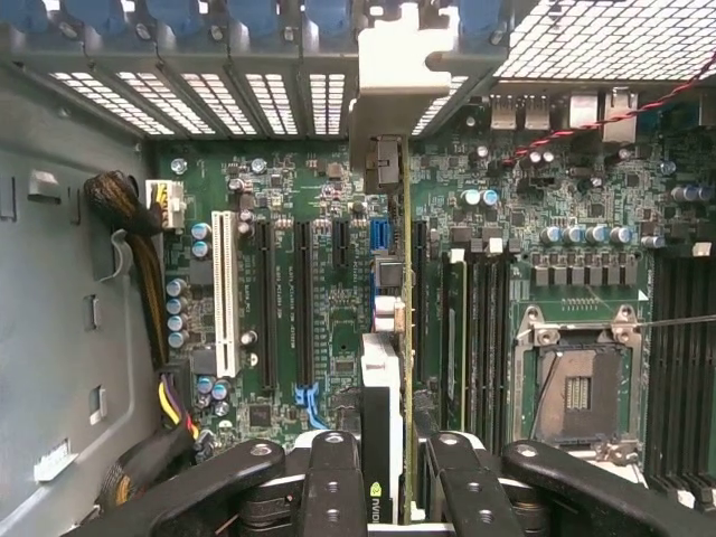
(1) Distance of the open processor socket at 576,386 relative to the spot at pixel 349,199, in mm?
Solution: around 168 mm
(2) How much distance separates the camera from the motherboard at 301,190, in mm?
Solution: around 235 mm
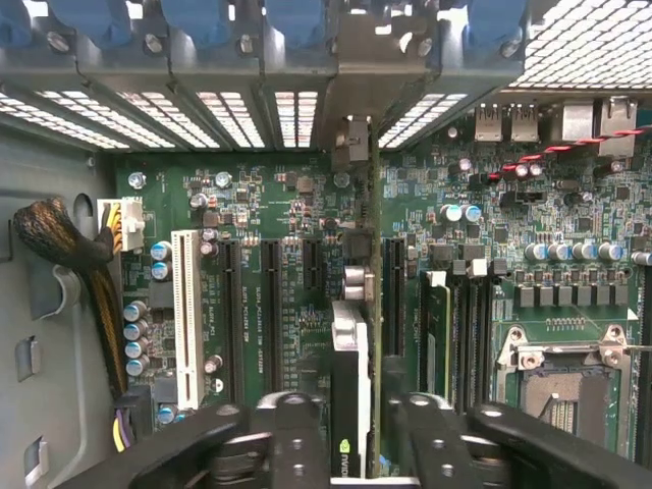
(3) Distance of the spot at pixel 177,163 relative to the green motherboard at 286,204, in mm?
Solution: around 56 mm
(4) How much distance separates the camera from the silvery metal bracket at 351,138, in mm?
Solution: around 129 mm
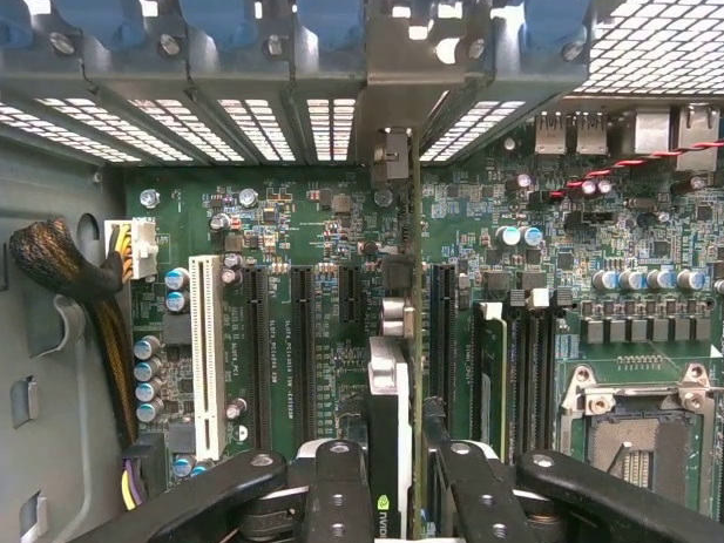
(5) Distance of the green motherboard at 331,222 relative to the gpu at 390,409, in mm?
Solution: around 97 mm
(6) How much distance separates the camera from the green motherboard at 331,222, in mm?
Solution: around 202 mm
